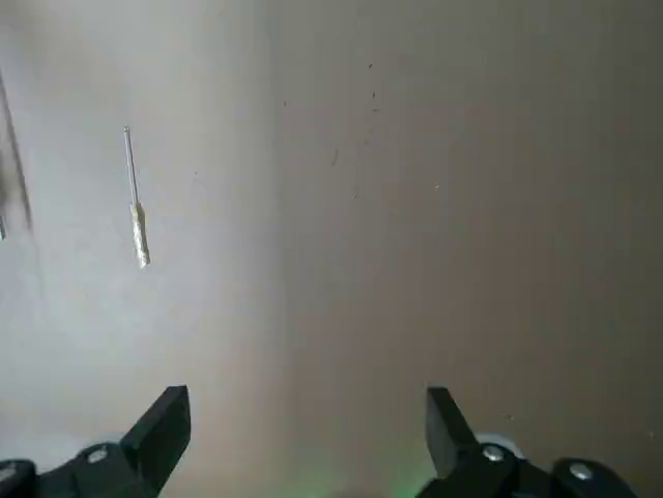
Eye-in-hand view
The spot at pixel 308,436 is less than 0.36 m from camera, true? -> No
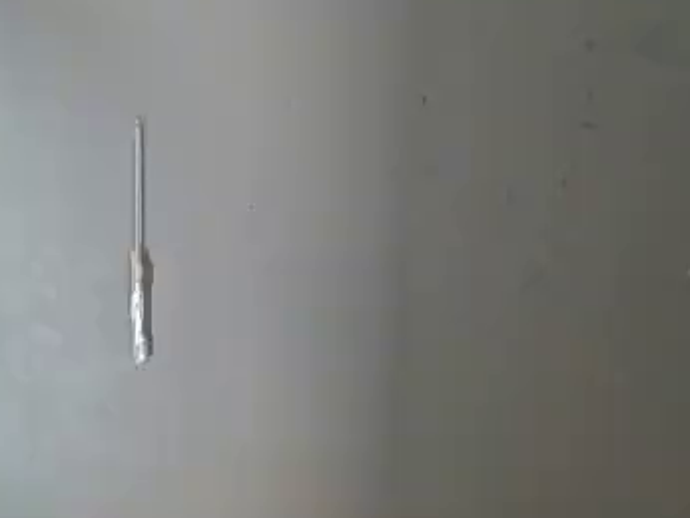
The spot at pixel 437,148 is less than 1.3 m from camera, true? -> Yes
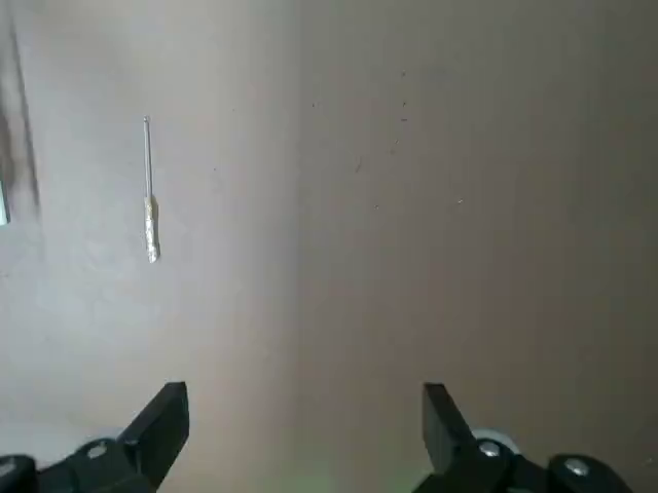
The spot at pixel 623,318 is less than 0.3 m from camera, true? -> No
